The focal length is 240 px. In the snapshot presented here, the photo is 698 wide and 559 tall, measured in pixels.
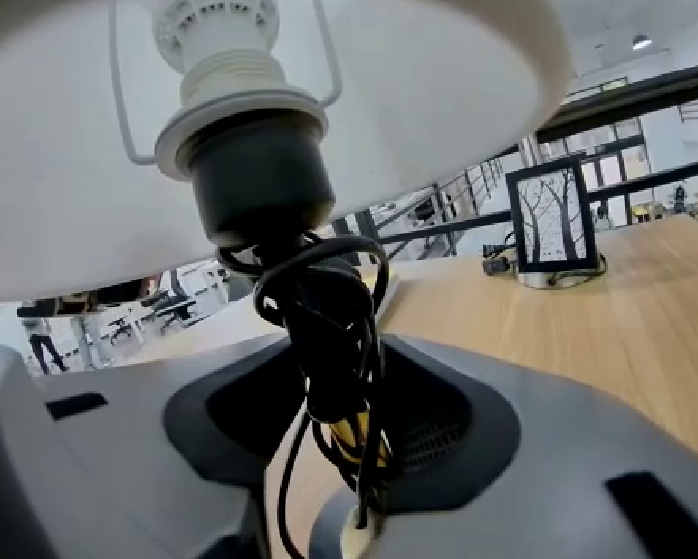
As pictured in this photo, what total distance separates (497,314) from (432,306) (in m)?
0.110

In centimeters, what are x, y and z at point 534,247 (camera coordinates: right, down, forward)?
(26.4, -3.4, 29.1)

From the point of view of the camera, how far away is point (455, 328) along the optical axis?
331 mm

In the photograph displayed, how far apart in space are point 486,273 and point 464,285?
0.163 ft

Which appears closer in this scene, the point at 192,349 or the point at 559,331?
the point at 559,331

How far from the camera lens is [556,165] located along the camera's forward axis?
9.51 inches

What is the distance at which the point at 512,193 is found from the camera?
299 millimetres

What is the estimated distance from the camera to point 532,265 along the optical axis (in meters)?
0.297

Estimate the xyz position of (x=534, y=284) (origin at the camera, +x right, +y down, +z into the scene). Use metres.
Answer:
(0.277, 0.019, 0.312)

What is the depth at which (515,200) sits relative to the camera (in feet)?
0.977

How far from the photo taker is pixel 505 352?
0.834ft

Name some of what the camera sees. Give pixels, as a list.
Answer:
- shade [415, 86]
- stem [320, 361]

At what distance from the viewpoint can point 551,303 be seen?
0.276m

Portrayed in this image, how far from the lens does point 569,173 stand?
231mm

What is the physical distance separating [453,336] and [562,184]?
0.258 m

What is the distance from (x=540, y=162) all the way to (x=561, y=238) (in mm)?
116
